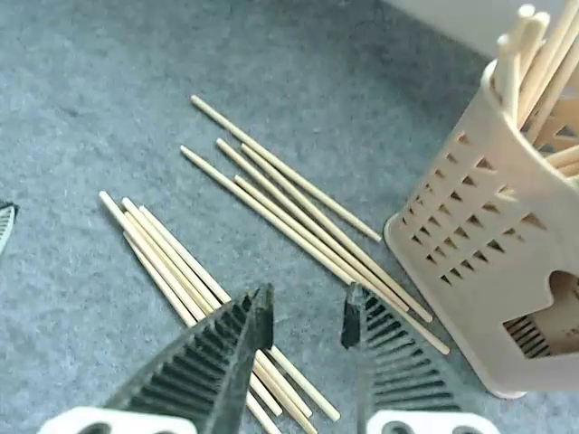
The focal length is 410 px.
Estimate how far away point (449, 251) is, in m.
0.238
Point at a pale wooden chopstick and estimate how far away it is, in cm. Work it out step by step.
Pixel: (244, 137)
Endpoints: (191, 97), (379, 240)
Size in pixels = √((379 − 191)² + (240 − 97)²) = 236 px
Physical size ≈ 19.3 cm
Depth = focal length × physical size / size in pixels = 410 × 19.3 / 236 = 33.5 cm
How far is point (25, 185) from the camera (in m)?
0.295
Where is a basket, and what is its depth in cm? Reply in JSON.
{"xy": [483, 237], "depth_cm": 20.4}
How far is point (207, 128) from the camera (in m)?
0.333
